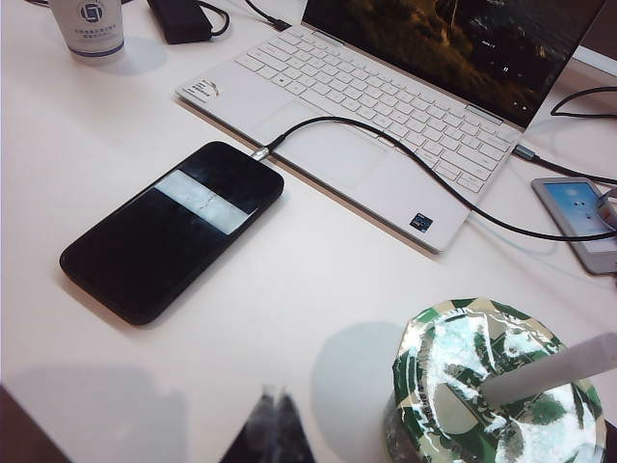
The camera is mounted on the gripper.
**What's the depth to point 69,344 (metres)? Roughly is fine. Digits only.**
0.27

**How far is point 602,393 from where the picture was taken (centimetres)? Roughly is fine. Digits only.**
30

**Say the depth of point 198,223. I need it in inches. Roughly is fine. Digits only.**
13

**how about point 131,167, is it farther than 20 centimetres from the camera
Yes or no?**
Yes.

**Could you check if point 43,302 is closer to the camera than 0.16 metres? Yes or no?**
No.

